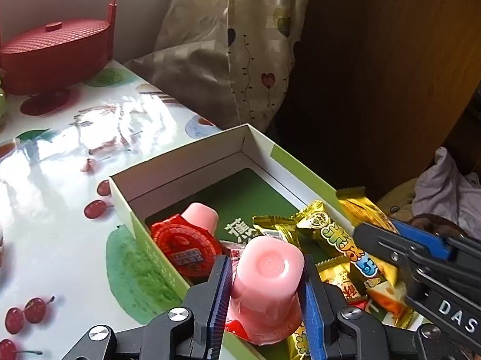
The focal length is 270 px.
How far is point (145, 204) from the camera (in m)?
0.204
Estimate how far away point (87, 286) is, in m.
0.146
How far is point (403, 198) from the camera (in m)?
0.810
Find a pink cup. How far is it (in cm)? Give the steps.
Pixel: (267, 286)
Edges: (232, 285), (298, 295)
Size in pixels = √((298 - 232)² + (295 - 285)²) = 67 px
True size ≈ 2.5 cm
Distance from the camera = focal length · true size / size in pixels = 270 · 2.5 / 67 = 10.1 cm
